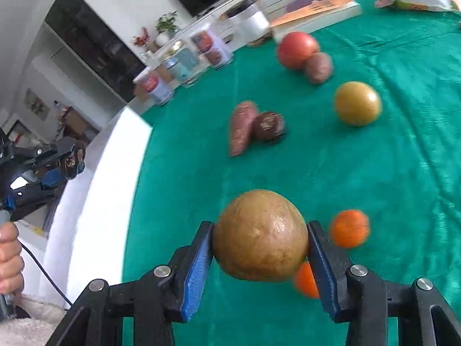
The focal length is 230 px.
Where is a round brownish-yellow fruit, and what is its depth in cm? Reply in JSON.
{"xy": [260, 235], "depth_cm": 9.4}
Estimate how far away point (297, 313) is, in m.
0.17
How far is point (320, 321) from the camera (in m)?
0.15
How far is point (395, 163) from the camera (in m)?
0.19
